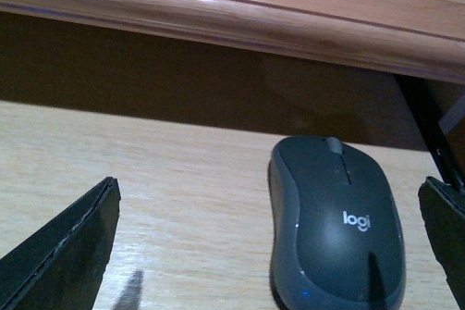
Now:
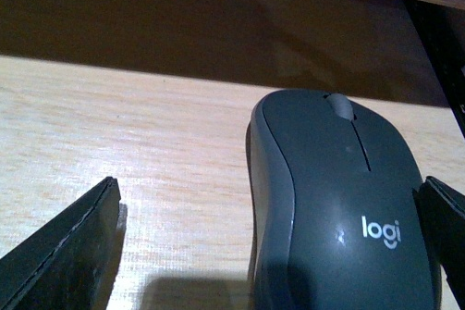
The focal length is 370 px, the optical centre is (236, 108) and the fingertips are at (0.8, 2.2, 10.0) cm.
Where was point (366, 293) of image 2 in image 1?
[346, 256]
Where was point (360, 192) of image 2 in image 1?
[343, 197]
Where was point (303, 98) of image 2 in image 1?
[307, 141]
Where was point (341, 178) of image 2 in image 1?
[331, 188]
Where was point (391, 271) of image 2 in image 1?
[363, 245]
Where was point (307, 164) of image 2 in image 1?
[308, 180]
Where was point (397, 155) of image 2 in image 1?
[374, 177]
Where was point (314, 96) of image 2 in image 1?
[316, 139]
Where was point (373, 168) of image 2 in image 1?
[353, 183]
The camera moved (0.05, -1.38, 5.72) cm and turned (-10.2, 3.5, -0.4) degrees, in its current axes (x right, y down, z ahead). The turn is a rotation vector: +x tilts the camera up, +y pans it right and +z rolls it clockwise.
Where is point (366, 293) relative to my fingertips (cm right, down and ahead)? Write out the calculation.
In image 1: (346, 256)
Lens distortion: small
Corrected for the turn = (346, 256) rotated by (10.2, -3.5, 0.4) degrees = (316, 183)
Disparity in y = 183 - 293 = -110 px
Pixels from centre = 183 - 108 = 75 px
Depth = (focal length · move down - pixels from centre · move ahead) / disparity = (370 · (-1.38) - 75 · 5.72) / (-110) = (-510.6 - 429) / (-110) = -939.6 / (-110) = 8.5 cm
Right of the camera = (x - centre x) · depth / focal length = (366 - 236) · 8.5 / 370 = 3.0 cm
Down from the camera = (y - centre y) · depth / focal length = (293 - 108) · 8.5 / 370 = 4.2 cm
Offset = (right, down, depth) - fingertips = (3.0, 4.2, 8.5) - (0.8, 2.2, 10.0) = (2.2, 2.0, -1.5) cm
Between the fingers? maybe
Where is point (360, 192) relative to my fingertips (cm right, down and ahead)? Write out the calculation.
In image 1: (343, 197)
Lens distortion: small
Corrected for the turn = (343, 197) rotated by (10.2, -3.5, 0.4) degrees = (316, 129)
Disparity in y = 129 - 192 = -63 px
Pixels from centre = 129 - 108 = 21 px
Depth = (focal length · move down - pixels from centre · move ahead) / disparity = (370 · (-1.38) - 21 · 5.72) / (-63) = (-510.6 - 120.12) / (-63) = -630.72 / (-63) = 10.0 cm
Right of the camera = (x - centre x) · depth / focal length = (360 - 236) · 10.0 / 370 = 3.4 cm
Down from the camera = (y - centre y) · depth / focal length = (192 - 108) · 10.0 / 370 = 2.3 cm
Offset = (right, down, depth) - fingertips = (3.4, 2.3, 10.0) - (0.8, 2.2, 10.0) = (2.6, 0.1, 0.0) cm
Between the fingers? maybe
